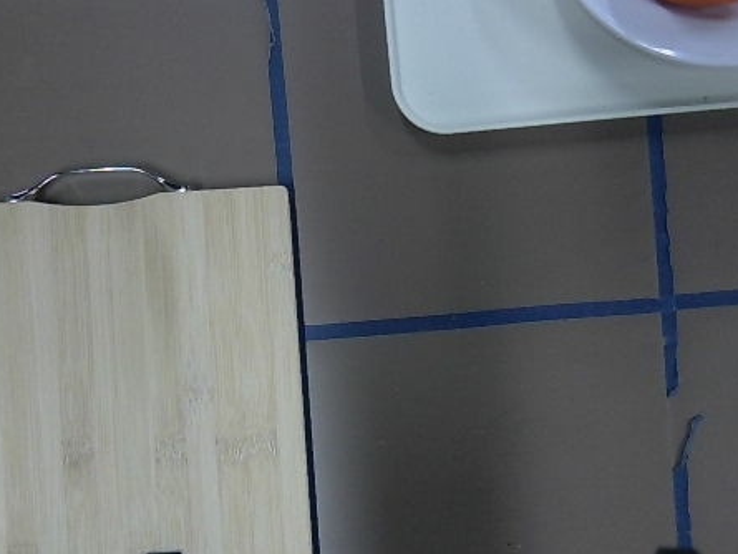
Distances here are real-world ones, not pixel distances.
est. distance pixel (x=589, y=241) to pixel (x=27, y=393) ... 14.6 inches
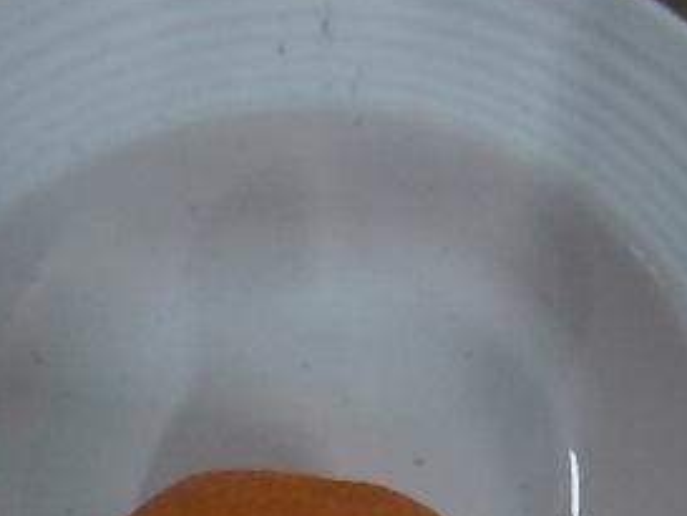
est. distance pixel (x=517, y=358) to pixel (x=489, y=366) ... 0.2 inches
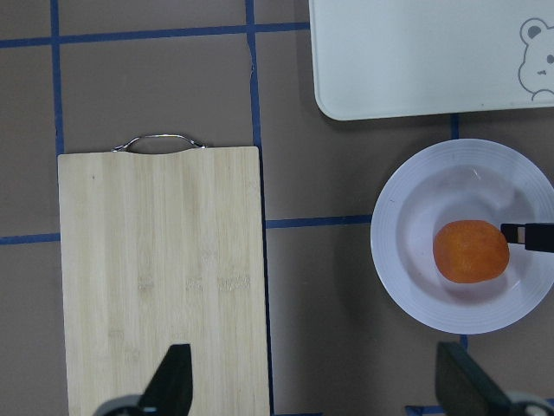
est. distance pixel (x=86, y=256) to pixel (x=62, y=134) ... 6.0 inches
